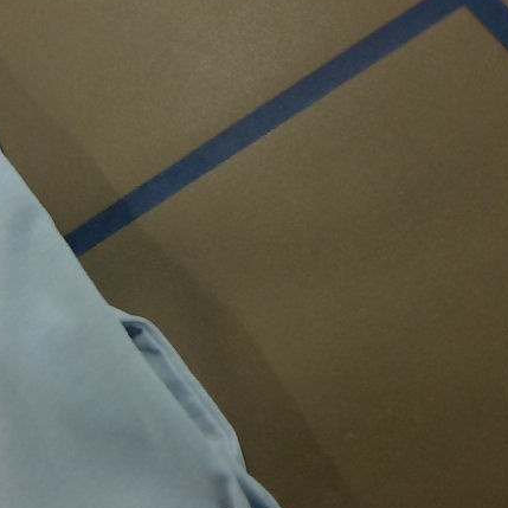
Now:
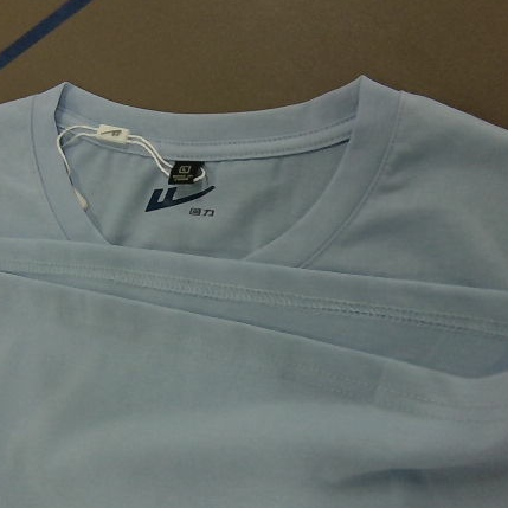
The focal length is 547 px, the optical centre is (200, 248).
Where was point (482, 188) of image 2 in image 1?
out of view
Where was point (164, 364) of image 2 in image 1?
out of view
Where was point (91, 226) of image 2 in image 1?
out of view
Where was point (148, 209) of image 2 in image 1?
out of view
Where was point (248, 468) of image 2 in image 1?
out of view
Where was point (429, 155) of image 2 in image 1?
out of view
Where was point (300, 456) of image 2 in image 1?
out of view
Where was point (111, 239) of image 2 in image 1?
out of view
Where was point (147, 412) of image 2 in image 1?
out of view
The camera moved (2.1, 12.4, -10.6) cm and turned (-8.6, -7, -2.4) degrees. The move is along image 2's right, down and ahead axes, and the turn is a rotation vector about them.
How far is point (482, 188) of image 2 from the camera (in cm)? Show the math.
Same point in image 1: out of view, so can't triangulate
Depth ~ 23.2 cm
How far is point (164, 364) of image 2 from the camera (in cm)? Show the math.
Same point in image 1: out of view, so can't triangulate
Depth ~ 27.3 cm
